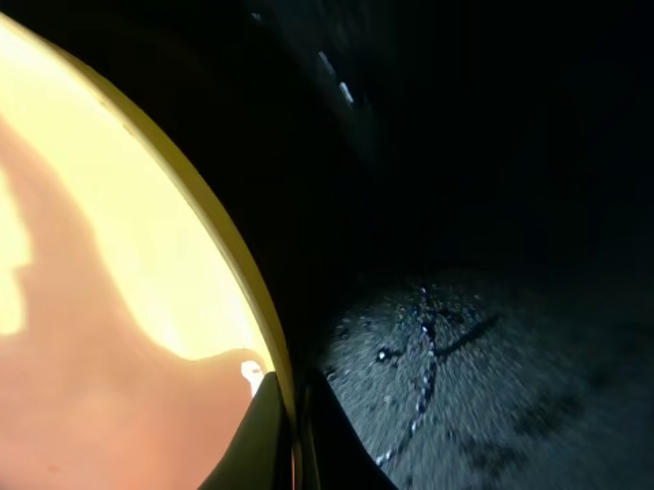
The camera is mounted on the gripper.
Does point (179, 300) appear closer to the camera than point (330, 63) in this picture? Yes or no?
No.

Depth reading at point (307, 365)? Report lengths in inches. A rough figure will do. Spell it out.
Four inches.

between point (489, 290) and point (141, 366) which is further from camera
Point (141, 366).

Between point (593, 321) and the plate at pixel (29, 272), what's the distance? Report lengths in inches. A rough figure will do. Spell it out.
Six inches.

What is the distance between the camera and the plate at pixel (29, 272)? Report lengths in inches. A rough figure will do. Spell it out.
Five inches.

Distance of point (378, 391) from camera < 6 inches? Yes or no?
Yes.

Depth to point (593, 321), please. Report lengths in inches. A rough figure will do. Spell it out.
Four inches.

